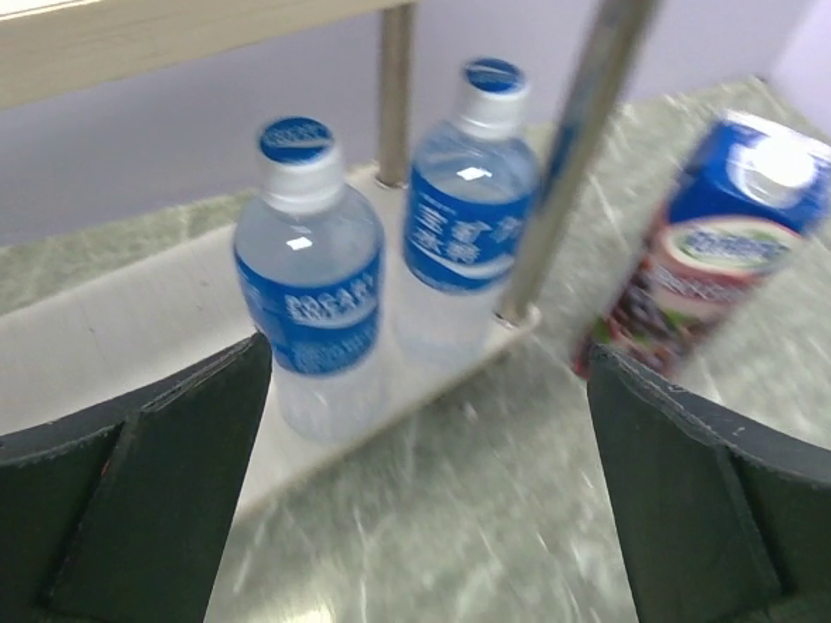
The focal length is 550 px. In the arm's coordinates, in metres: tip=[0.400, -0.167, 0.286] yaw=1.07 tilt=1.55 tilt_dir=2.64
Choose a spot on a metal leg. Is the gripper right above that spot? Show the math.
Metal leg: pixel (572, 158)
Going straight down, the gripper lands at: (393, 566)
Error right in the picture ≈ 0.072 m
Error up in the picture ≈ 0.146 m
Picture right, in the arm's axes = (cos(yaw), sin(yaw)) = (cos(1.07), sin(1.07)) = (0.480, 0.877)
Picture up, in the arm's axes = (-sin(yaw), cos(yaw)) = (-0.877, 0.480)
Move = error right × picture right + error up × picture up = 0.072 × (0.480, 0.877) + 0.146 × (-0.877, 0.480) = (-0.093, 0.133) m
Goal = tip + move = (0.400, -0.167) + (-0.093, 0.133) = (0.307, -0.034) m
Distance to move = √((-0.093)² + 0.133²) = 0.162 m
Lined up (within 0.02 m)? 0.162 ≥ 0.02, so no
